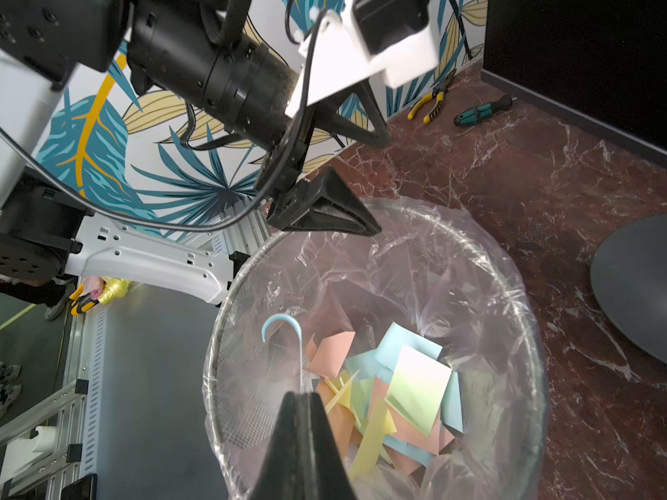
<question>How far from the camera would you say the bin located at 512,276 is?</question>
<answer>190 mm.</answer>
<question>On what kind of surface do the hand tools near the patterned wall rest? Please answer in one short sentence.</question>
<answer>They rest on a dark reddish-brown surface with a marble-like pattern.</answer>
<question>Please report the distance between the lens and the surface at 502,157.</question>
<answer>548 mm.</answer>
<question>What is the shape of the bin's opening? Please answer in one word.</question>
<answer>Round</answer>
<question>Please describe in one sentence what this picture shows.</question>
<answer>A robotic arm with a black gripper is positioned near a plastic-lined bin containing colourful pieces of paper, with tools and part of a monitor nearby.</answer>
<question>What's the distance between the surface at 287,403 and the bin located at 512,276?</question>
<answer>165 mm.</answer>
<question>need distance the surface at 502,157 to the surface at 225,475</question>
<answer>603 mm.</answer>
